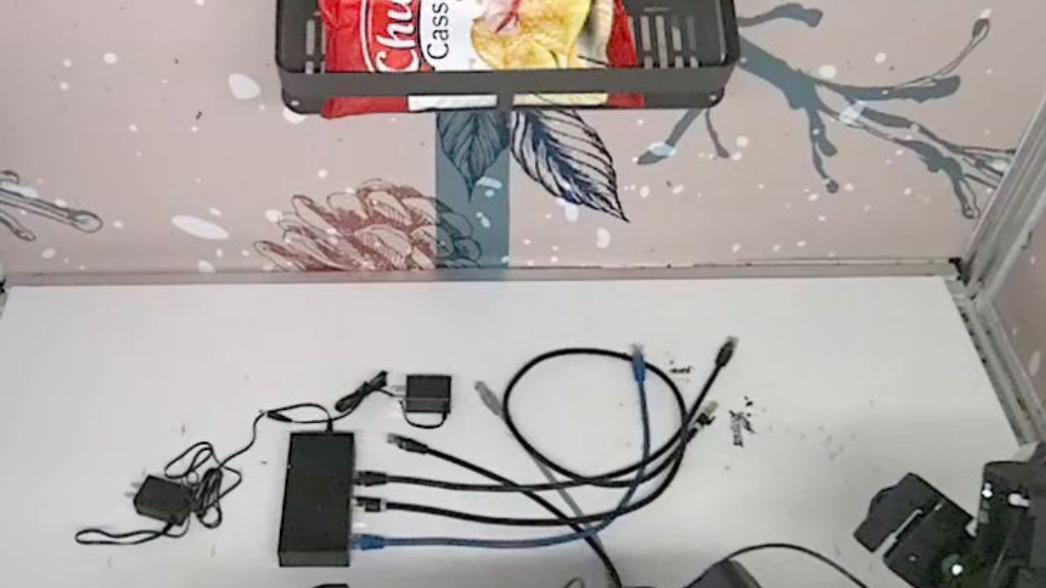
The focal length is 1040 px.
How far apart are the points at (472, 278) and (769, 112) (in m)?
0.390
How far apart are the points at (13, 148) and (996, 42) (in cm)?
105.0
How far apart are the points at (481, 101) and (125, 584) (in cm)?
56.0
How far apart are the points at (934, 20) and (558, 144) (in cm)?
39.6
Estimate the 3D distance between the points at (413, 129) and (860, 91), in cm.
48.6
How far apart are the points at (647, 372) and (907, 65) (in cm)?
41.7
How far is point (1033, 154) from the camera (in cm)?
115.1
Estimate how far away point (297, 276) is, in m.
1.286
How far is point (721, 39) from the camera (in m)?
0.960
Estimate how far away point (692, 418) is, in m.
1.098
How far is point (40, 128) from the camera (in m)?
1.140
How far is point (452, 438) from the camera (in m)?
1.097
